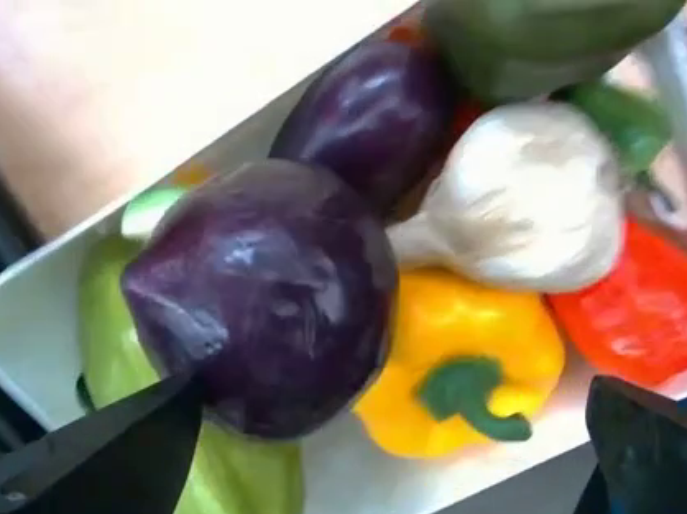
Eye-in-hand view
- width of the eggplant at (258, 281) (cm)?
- Best guess: 5.4 centimeters.
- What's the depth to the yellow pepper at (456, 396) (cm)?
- I'd say 15.8 centimeters.
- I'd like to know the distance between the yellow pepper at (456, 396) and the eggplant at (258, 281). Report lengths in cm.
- 8.5 centimeters or so.
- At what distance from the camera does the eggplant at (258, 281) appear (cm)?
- About 9.9 centimeters from the camera.
